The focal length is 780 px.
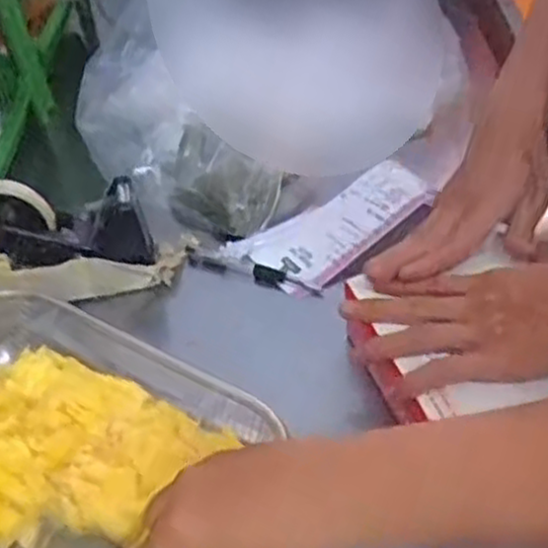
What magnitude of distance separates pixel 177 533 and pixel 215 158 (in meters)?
0.435

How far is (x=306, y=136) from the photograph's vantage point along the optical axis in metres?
1.024

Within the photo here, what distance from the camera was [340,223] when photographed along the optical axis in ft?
2.292

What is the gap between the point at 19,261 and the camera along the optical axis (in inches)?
25.11

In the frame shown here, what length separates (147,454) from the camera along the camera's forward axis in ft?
1.586

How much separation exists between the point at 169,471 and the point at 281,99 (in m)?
0.614

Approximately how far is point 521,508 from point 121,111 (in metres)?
0.576

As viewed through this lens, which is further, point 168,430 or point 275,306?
point 275,306

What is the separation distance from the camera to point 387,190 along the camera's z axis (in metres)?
0.709

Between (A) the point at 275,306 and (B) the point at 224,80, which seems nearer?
(A) the point at 275,306

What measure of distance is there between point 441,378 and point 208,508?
0.190 metres

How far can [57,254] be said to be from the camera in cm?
64.5

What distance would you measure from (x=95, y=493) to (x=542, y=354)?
28.8 cm

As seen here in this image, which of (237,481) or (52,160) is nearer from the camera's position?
(237,481)

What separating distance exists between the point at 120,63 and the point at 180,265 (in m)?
0.241

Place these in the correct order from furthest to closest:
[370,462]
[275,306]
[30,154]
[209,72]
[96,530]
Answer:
[209,72] > [30,154] > [275,306] > [96,530] > [370,462]

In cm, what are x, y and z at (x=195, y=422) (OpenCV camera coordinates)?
(-5.2, 9.9, 52.1)

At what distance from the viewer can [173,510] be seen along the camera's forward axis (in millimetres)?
385

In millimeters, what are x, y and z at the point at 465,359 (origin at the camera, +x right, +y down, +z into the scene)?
(122, 55, 501)

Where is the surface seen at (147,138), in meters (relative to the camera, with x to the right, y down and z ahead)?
(-0.125, -0.133, 0.780)

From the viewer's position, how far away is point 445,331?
520mm

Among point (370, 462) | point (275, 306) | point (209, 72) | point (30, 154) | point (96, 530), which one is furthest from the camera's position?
point (209, 72)

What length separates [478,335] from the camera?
0.508 meters
